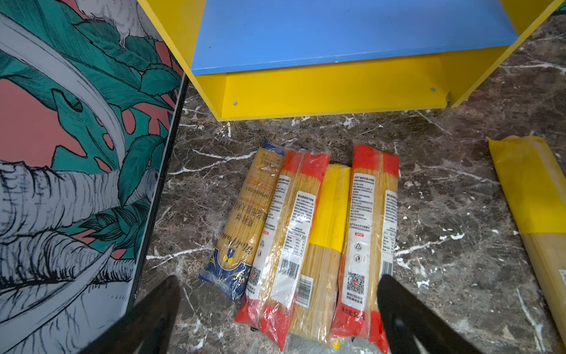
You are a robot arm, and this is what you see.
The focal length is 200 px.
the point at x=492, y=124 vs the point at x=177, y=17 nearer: The point at x=177, y=17.
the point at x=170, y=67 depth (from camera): 536 mm.
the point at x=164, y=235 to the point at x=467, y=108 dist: 648 mm.
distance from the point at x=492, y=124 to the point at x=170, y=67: 749 mm.
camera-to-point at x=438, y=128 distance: 406 mm.
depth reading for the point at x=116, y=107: 376 mm.
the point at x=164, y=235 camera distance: 392 mm.
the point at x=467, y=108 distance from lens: 412 mm.
